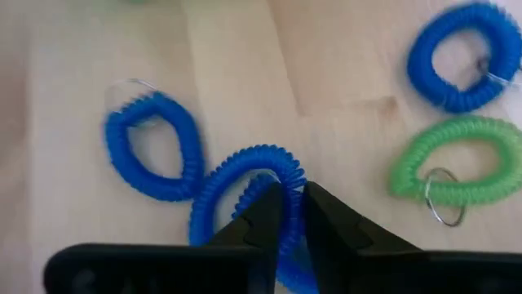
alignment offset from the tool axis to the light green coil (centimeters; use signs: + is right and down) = [8, 0]
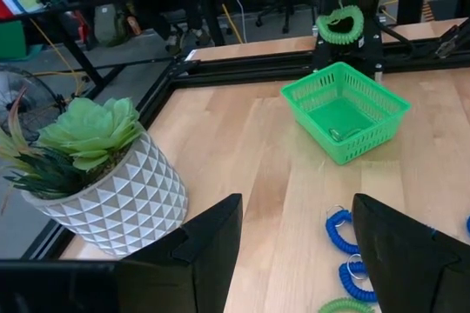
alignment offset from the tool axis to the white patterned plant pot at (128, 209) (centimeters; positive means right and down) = [-16, 9]
